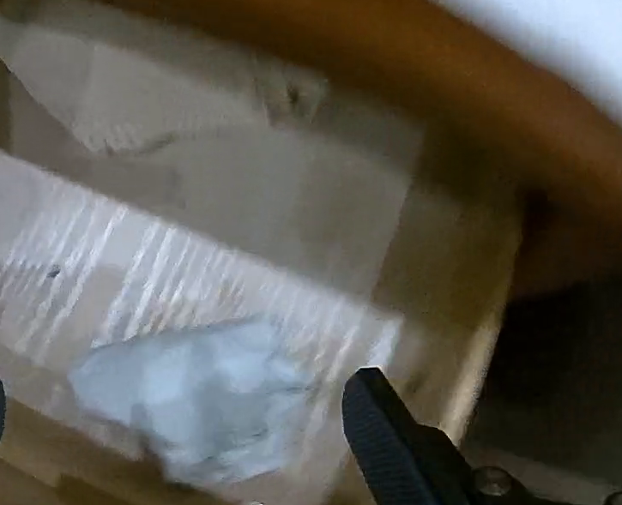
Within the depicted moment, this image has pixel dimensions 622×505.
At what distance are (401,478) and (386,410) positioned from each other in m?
0.016

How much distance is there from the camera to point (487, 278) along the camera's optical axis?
0.795 feet

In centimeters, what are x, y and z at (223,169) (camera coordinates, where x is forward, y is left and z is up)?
(29.3, 4.9, 4.7)

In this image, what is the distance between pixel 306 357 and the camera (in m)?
0.286

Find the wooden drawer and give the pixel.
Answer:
(486, 339)

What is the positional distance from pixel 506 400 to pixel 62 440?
331 mm

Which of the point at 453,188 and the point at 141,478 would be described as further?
the point at 453,188

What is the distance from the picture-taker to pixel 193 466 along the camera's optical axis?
253mm

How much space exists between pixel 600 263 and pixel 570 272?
2.3 centimetres

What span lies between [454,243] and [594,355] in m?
0.141

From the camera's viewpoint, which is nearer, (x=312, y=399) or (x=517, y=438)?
(x=312, y=399)

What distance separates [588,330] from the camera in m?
0.339

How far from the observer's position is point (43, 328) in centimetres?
25.8

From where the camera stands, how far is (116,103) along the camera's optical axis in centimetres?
28.5

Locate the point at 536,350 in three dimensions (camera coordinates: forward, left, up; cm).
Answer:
(39.3, -18.5, -7.7)

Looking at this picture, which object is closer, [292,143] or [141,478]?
[141,478]

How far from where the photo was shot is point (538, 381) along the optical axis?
1.218ft

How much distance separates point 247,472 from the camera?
0.867ft
